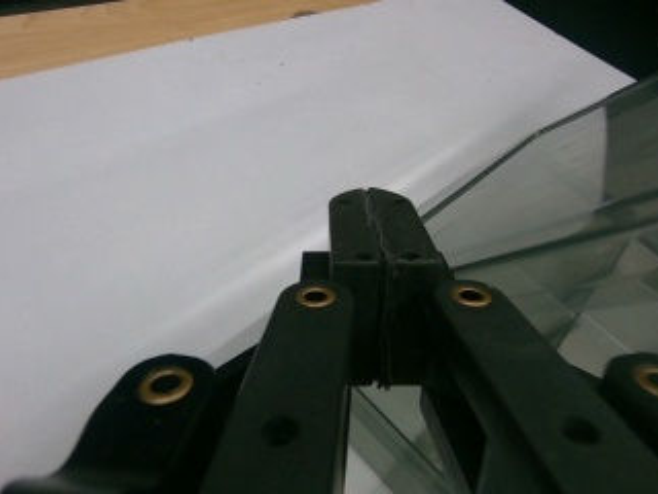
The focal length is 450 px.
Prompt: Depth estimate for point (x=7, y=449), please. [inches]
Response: 5.8

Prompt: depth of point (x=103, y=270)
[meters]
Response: 0.196

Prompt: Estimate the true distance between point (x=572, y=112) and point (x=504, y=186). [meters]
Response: 0.167

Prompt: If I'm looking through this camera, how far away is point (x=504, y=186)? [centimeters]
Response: 30.1

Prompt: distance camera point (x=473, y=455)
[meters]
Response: 0.068

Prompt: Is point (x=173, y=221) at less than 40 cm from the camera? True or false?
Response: true

